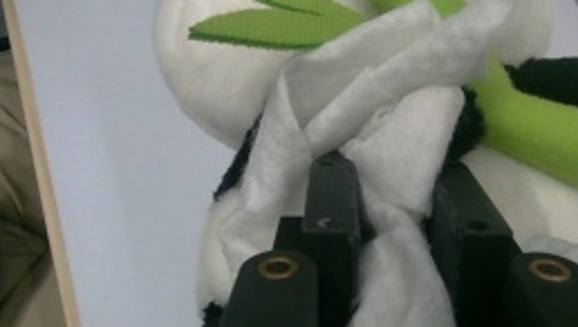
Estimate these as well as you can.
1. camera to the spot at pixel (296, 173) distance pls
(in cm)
9.7 centimeters
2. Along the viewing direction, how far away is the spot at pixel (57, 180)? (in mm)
231 millimeters
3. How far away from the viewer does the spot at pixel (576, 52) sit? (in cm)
23.8 centimeters
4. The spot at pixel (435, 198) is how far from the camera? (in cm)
8.8 centimeters
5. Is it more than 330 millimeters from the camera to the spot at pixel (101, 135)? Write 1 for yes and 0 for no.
0
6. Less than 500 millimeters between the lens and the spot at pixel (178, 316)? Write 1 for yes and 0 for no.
1
